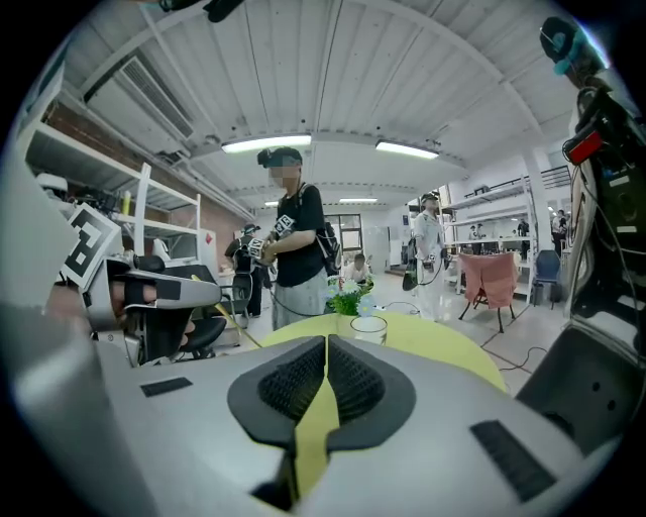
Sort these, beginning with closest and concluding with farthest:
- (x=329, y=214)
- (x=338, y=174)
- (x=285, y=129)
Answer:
(x=285, y=129) → (x=338, y=174) → (x=329, y=214)

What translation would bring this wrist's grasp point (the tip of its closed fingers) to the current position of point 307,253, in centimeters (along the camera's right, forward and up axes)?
(-10.0, 74.2, 9.4)

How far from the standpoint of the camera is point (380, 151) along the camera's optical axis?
2.79m

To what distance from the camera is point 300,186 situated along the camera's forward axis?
0.85 m

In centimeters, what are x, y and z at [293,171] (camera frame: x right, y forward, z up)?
(-18.8, 78.2, 51.1)

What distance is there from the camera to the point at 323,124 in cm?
199.2

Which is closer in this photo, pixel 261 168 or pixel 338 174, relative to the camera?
pixel 261 168

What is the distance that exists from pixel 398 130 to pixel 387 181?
7.373 feet

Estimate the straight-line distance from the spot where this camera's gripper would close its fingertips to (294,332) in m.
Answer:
0.43

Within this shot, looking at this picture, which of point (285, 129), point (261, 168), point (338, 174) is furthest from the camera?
point (338, 174)

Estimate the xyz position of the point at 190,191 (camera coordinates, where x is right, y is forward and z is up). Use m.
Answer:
(-2.929, 2.473, 1.508)

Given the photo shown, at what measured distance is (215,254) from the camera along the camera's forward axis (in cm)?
249.8

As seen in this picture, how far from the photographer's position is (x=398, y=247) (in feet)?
18.25

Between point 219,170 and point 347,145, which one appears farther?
point 219,170

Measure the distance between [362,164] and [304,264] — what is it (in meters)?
3.56

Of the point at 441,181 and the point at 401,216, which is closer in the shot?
the point at 441,181

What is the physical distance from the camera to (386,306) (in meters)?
2.59

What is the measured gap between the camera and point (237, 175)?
313.4cm

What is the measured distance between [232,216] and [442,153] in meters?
6.17

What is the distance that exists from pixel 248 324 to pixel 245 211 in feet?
12.27

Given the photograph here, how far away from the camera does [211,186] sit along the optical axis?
2689 millimetres

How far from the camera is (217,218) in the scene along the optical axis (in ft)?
12.04

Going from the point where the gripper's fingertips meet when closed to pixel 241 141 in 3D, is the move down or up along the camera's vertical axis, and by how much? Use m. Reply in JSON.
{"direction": "up", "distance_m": 1.714}

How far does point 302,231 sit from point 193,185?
3352 mm

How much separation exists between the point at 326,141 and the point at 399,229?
451.6 centimetres

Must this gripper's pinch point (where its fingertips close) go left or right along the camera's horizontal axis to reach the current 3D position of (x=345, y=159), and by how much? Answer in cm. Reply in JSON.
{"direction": "right", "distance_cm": 43.9}

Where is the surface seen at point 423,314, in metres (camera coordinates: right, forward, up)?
(1.231, 1.701, -0.676)
